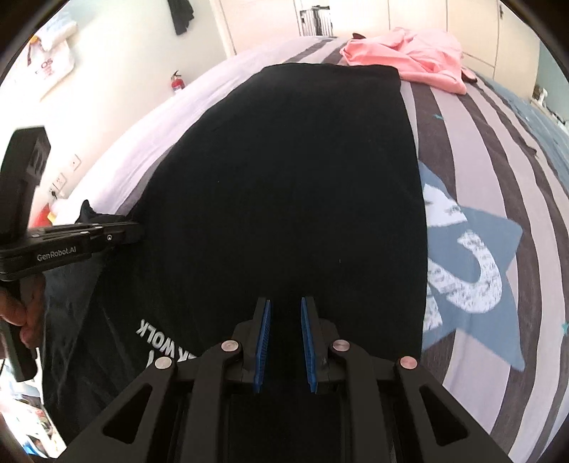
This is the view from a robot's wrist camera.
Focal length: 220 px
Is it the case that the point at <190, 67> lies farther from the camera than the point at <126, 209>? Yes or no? Yes
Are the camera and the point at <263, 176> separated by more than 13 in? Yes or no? No
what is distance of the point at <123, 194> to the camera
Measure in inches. 7.7
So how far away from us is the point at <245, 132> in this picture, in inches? 7.2
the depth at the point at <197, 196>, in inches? 6.2
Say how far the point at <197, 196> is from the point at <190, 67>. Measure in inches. 86.6
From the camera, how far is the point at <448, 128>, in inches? 6.5
